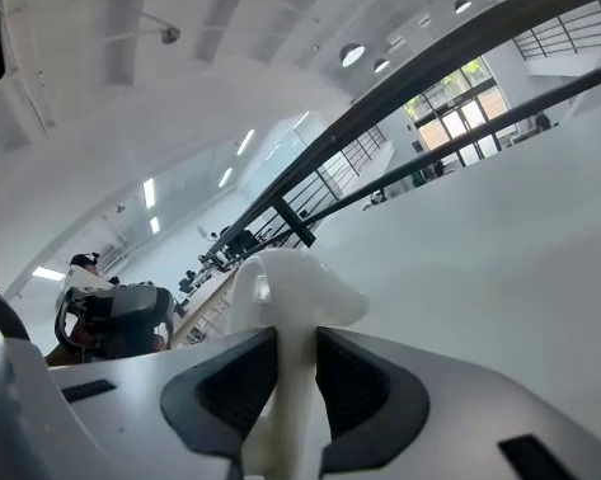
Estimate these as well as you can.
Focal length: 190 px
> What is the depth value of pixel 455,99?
13.8 ft
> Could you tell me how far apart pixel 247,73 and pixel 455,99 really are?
20.2 ft
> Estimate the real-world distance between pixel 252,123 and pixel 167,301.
13.0 ft
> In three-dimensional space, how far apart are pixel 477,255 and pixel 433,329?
0.4 ft
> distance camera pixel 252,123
10.8 ft
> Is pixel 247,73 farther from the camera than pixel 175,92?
Yes
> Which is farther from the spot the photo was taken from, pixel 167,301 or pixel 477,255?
Pixel 477,255
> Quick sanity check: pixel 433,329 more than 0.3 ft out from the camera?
Yes
